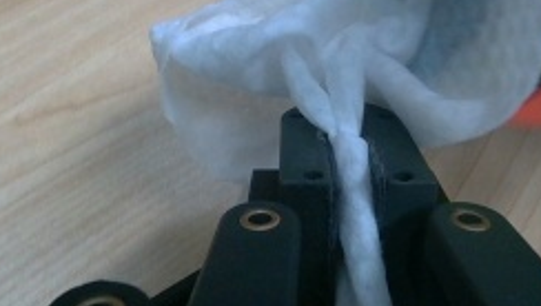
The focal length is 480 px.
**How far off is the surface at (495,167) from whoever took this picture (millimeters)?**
156

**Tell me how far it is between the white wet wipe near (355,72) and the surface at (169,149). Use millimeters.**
72

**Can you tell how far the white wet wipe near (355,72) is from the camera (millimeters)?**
89

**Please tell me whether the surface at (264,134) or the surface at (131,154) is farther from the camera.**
surface at (131,154)

